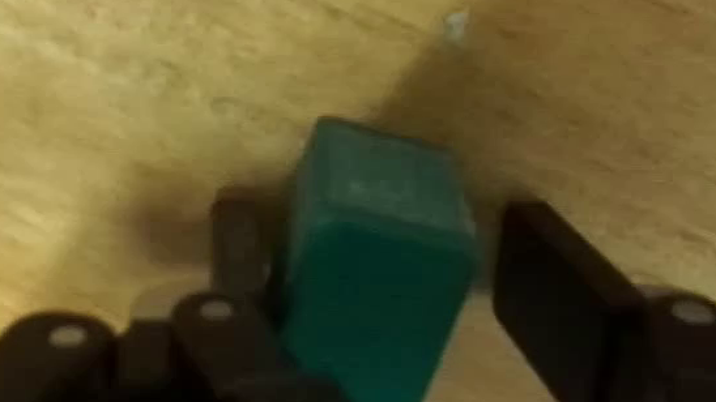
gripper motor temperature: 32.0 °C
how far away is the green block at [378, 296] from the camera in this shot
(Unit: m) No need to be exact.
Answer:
0.15
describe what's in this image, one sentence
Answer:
A blurry close-up of a teal-green block between dark gripper fingers, above a light wood-look surface.
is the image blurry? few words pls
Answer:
Yes, it's blurry.
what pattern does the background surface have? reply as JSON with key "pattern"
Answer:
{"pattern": "wood grain"}
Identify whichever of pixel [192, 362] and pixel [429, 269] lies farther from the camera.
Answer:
pixel [429, 269]
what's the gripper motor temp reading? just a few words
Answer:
32.0 °C
